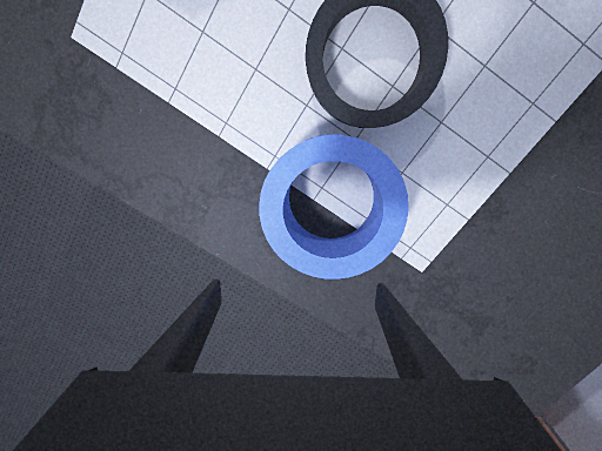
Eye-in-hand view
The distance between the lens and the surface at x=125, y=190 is 11.6 inches.
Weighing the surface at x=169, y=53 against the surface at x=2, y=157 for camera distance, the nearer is the surface at x=169, y=53.
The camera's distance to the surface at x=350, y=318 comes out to 12.5 inches.
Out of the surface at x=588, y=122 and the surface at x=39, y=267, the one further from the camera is the surface at x=39, y=267.
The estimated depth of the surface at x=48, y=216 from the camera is 44.3 inches.
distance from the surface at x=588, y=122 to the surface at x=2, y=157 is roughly 59.4 inches
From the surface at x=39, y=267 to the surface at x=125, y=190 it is 48.7 inches.
